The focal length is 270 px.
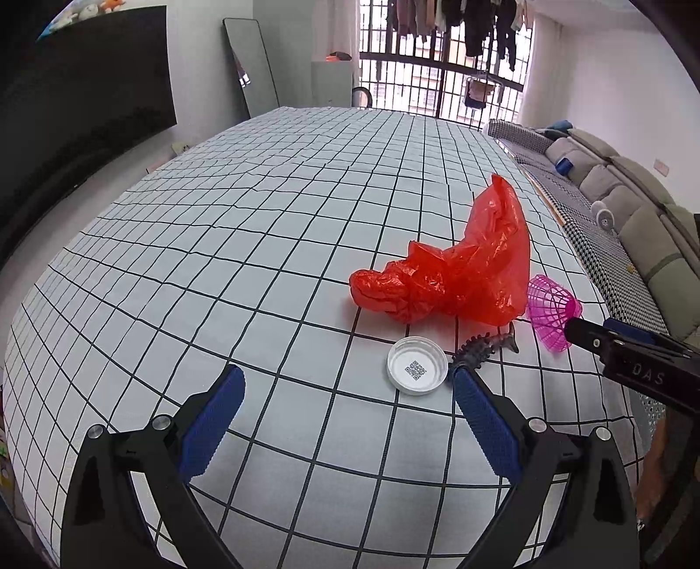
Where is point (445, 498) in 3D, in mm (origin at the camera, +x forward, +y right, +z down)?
(115, 55, 120)

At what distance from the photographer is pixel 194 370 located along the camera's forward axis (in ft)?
0.54

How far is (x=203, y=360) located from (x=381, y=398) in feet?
0.42

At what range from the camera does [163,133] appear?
3.470 ft

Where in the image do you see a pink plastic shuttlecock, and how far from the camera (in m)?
[549, 309], 0.210 m

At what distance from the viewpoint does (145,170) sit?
1.04 metres

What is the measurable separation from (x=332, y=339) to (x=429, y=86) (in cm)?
405.6

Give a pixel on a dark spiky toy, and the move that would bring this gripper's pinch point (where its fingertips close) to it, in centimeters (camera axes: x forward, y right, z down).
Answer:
(481,348), offset (4.0, 9.3, 0.5)

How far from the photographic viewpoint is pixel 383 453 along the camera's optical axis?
136mm

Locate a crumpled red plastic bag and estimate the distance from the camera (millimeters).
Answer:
[460,272], 162 millimeters

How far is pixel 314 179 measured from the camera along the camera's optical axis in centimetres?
36.5

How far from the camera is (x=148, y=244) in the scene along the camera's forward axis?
0.866ft

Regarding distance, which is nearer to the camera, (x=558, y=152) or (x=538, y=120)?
(x=558, y=152)

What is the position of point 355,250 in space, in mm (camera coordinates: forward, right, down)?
(256, 5, -41)

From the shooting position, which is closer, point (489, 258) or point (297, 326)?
point (489, 258)

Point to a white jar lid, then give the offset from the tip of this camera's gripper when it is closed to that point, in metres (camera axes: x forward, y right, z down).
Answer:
(417, 366), offset (0.045, 0.046, 0.015)

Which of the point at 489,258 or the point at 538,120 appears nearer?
the point at 489,258

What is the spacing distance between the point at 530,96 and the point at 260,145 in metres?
3.79

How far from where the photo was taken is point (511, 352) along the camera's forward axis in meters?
0.18

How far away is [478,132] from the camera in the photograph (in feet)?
2.35
